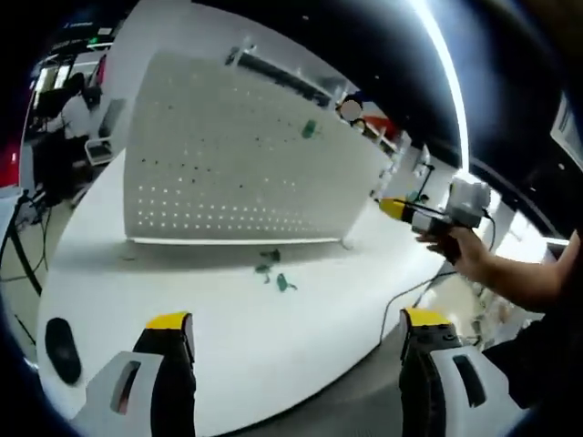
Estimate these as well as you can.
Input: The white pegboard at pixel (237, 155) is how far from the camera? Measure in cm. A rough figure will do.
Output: 34cm
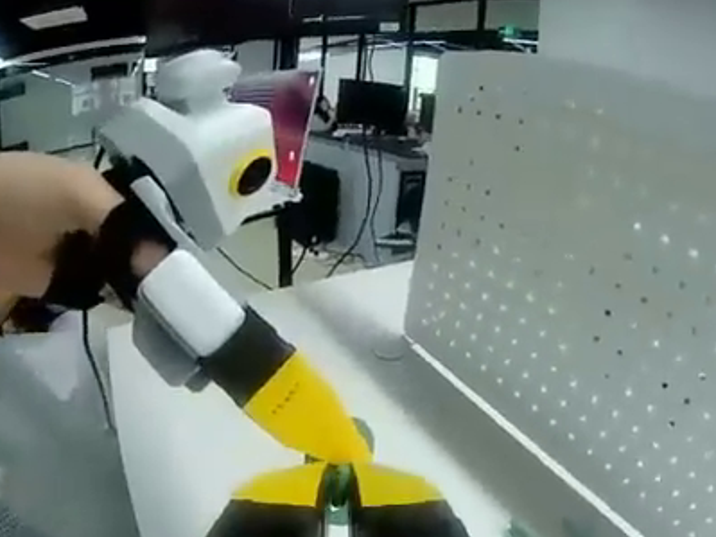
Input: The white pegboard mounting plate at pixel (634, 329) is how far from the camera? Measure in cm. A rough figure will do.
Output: 25cm
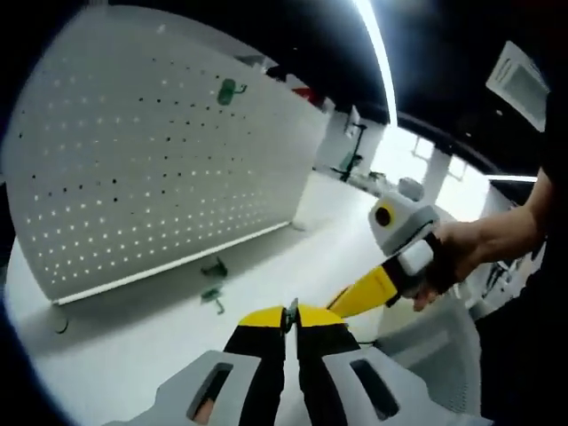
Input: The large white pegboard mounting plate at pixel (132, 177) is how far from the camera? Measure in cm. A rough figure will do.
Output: 18cm
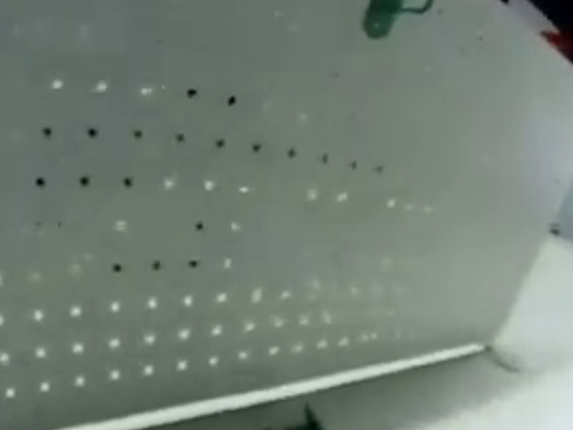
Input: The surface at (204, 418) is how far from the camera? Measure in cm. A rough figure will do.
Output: 33cm
